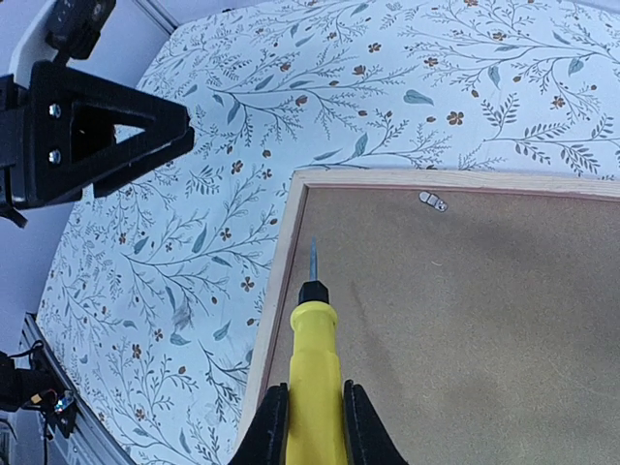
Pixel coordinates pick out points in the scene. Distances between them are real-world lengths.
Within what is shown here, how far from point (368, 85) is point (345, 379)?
284 mm

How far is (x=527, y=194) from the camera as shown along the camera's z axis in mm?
213

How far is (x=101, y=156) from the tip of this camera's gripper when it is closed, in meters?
0.130

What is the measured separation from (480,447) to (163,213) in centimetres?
41.1

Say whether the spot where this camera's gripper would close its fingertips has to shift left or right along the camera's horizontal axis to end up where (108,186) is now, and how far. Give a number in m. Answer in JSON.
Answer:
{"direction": "left", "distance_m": 0.136}

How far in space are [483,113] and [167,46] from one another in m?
0.637

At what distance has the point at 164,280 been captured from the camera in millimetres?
353

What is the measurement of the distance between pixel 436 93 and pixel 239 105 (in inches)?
9.55

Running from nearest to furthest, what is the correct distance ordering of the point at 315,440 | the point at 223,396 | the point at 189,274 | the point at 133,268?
the point at 315,440, the point at 223,396, the point at 189,274, the point at 133,268

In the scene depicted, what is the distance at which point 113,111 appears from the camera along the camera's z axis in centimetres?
13.1

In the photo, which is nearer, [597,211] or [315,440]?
[315,440]

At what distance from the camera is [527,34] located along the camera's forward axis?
26.5cm

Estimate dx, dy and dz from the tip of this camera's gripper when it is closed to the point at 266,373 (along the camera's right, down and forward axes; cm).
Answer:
(-3.8, 6.4, 15.7)

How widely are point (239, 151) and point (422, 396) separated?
0.310 m

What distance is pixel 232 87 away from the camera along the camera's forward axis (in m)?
0.420

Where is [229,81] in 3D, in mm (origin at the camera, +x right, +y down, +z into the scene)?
(-117, -212, 429)

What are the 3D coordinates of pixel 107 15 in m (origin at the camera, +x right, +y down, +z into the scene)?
(-0.133, -0.139, 0.154)

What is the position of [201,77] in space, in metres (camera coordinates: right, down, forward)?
(-0.176, -0.245, 0.467)

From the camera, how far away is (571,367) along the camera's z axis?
16.3 centimetres

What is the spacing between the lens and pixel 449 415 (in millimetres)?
189

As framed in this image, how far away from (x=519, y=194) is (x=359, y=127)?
164 mm

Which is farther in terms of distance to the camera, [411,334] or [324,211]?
[324,211]

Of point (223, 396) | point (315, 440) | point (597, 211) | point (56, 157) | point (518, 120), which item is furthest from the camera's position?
point (223, 396)

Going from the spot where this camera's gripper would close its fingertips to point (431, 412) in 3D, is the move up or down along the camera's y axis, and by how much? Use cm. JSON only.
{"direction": "down", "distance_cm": 7.3}

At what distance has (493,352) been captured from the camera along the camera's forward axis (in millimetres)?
192

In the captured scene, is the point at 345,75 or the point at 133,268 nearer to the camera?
the point at 345,75

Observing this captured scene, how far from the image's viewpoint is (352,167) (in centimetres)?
30.0
